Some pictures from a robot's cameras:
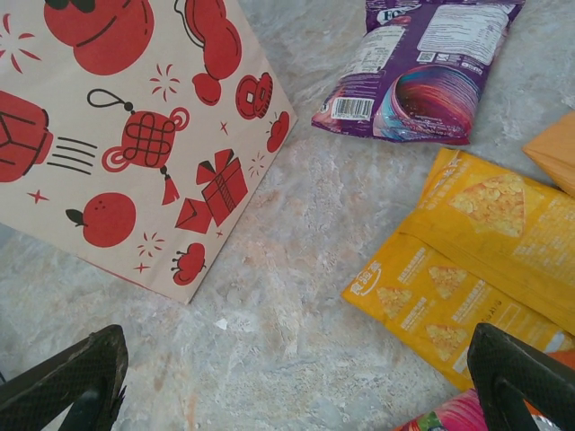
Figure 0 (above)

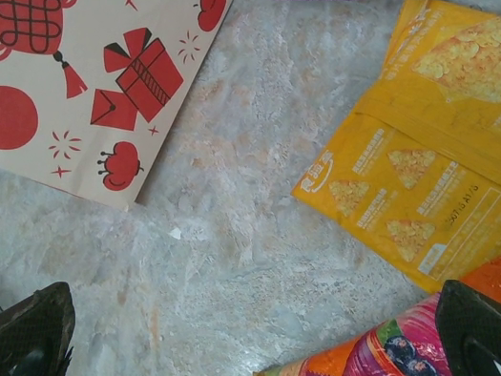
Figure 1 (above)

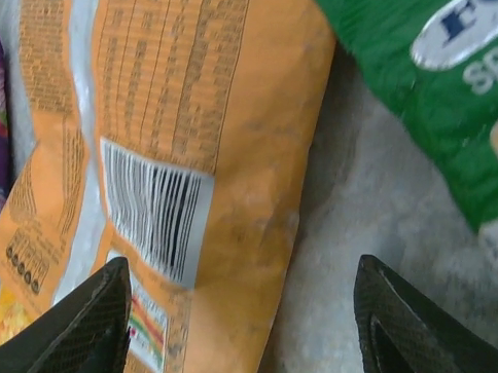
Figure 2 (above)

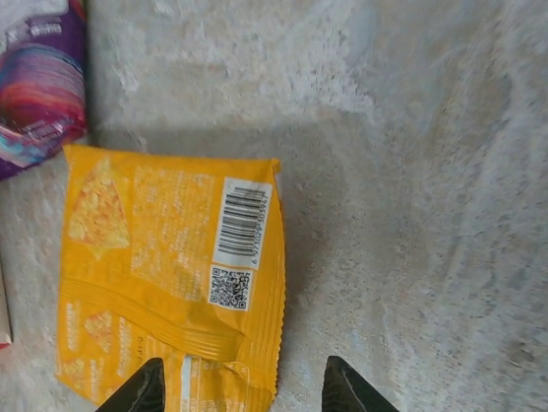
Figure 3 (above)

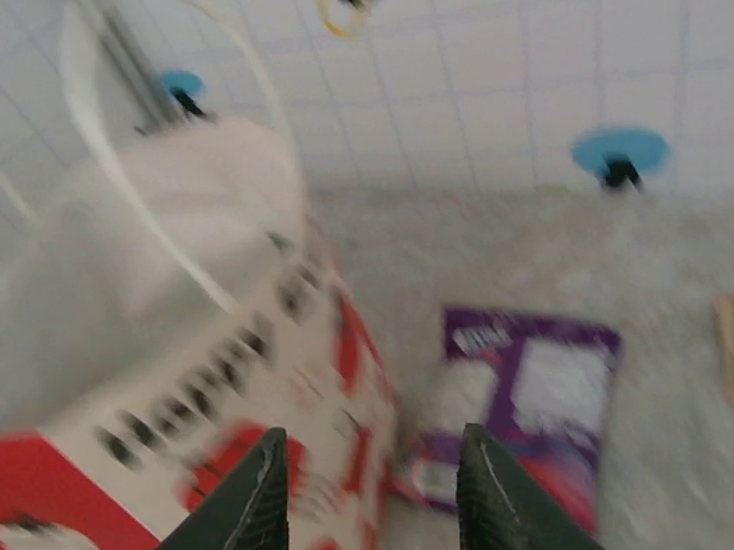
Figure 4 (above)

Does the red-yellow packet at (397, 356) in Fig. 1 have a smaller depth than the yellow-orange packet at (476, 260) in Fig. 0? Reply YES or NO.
YES.
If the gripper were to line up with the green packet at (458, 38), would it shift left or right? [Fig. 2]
right
